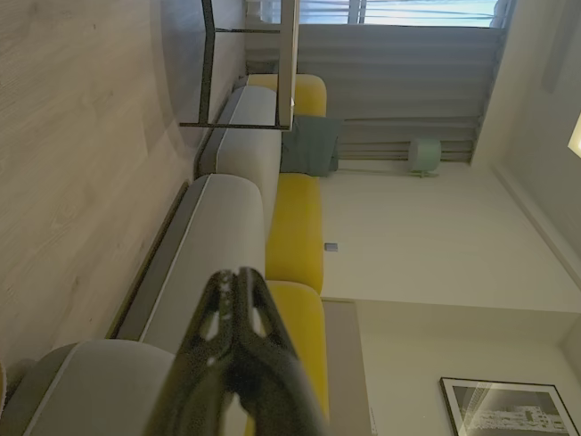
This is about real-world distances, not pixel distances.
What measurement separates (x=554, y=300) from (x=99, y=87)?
284.0 centimetres

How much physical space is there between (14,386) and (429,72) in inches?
160.29

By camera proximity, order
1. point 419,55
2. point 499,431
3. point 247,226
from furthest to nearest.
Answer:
point 419,55 > point 499,431 > point 247,226

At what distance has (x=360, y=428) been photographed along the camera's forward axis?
198.8 cm

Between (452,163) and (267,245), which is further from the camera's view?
(452,163)

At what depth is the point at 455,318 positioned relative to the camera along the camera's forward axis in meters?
2.741

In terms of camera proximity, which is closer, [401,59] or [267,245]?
[267,245]

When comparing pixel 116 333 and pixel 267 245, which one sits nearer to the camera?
pixel 116 333

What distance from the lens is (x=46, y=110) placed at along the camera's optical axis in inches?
31.60

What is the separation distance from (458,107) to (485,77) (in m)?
0.326

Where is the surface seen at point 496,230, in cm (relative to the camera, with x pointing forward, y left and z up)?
(344.9, -155.1, -9.4)

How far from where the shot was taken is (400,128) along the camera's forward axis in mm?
4282

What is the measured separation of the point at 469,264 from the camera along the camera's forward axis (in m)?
3.065

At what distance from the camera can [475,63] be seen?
3991 mm

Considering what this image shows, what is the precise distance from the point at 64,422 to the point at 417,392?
2.239m

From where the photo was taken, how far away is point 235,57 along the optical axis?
2.983 m

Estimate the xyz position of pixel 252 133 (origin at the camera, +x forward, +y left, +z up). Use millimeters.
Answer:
(2248, 203, 442)

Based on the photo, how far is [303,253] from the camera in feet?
8.074

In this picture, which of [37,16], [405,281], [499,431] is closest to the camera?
[37,16]

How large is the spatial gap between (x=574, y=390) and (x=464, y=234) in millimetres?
1221

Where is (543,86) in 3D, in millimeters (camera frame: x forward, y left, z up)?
(3799, -2082, 1098)

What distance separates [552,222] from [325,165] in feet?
5.928

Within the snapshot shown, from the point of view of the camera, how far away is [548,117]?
12.137ft
